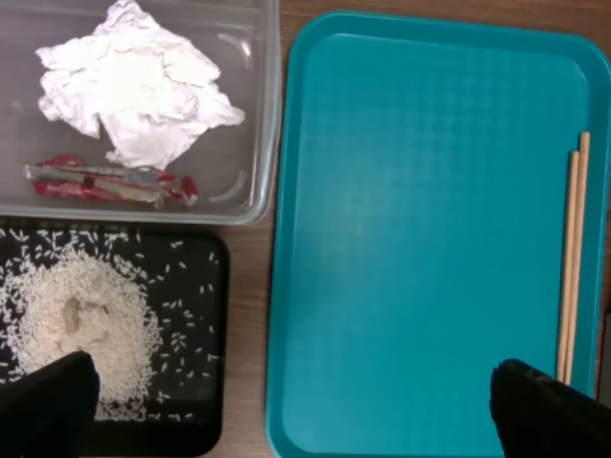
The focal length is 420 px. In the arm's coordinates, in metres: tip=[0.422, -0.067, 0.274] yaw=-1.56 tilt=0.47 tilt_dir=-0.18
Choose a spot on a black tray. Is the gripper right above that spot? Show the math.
Black tray: pixel (186, 438)
Spot straight below the gripper: (266, 268)
Error right in the image ≈ -0.071 m
Error up in the image ≈ -0.151 m
Image right, in the arm's axes = (cos(yaw), sin(yaw)) = (cos(-1.56), sin(-1.56)) = (0.011, -1.000)
Image up, in the arm's axes = (-sin(yaw), cos(yaw)) = (1.000, 0.011)
Move = error right * image right + error up * image up = -0.071 * (0.011, -1.000) + (-0.151) * (1.000, 0.011) = (-0.152, 0.069) m
Target = tip + move = (0.422, -0.067) + (-0.152, 0.069) = (0.270, 0.002) m
Length of the move = sqrt((-0.152)^2 + 0.069^2) = 0.167 m
Lined up (within 0.02 m)? 0.167 >= 0.02, so no
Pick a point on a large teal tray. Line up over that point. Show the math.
Large teal tray: pixel (441, 108)
Spot straight below the gripper: (266, 268)
Error right in the image ≈ 0.160 m
Error up in the image ≈ 0.148 m
Image right, in the arm's axes = (cos(yaw), sin(yaw)) = (cos(-1.56), sin(-1.56)) = (0.011, -1.000)
Image up, in the arm's axes = (-sin(yaw), cos(yaw)) = (1.000, 0.011)
Move = error right * image right + error up * image up = 0.160 * (0.011, -1.000) + 0.148 * (1.000, 0.011) = (0.150, -0.158) m
Target = tip + move = (0.422, -0.067) + (0.150, -0.158) = (0.572, -0.225) m
Length of the move = sqrt(0.150^2 + (-0.158)^2) = 0.218 m
Lined up before the move (within 0.02 m)? 0.218 >= 0.02, so no
